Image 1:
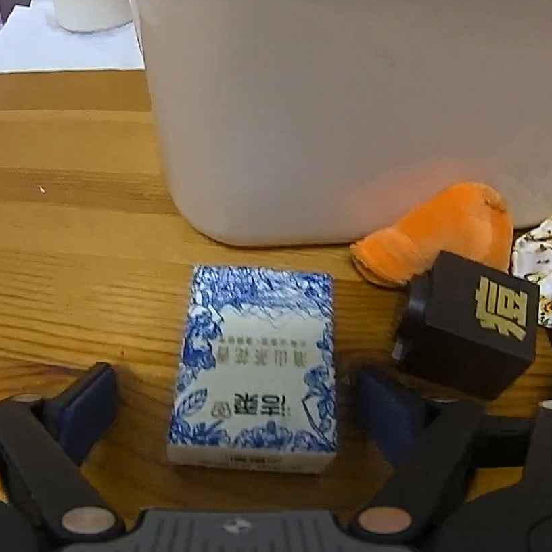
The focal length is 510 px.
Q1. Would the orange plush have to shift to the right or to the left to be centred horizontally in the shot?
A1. Left

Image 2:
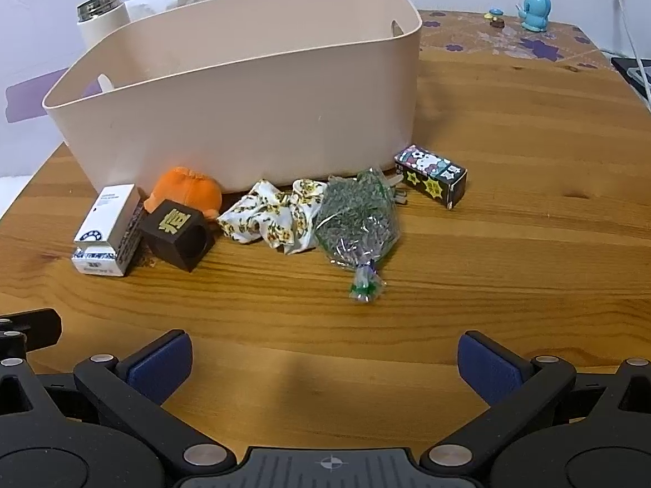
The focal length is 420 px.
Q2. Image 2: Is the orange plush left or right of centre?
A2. Left

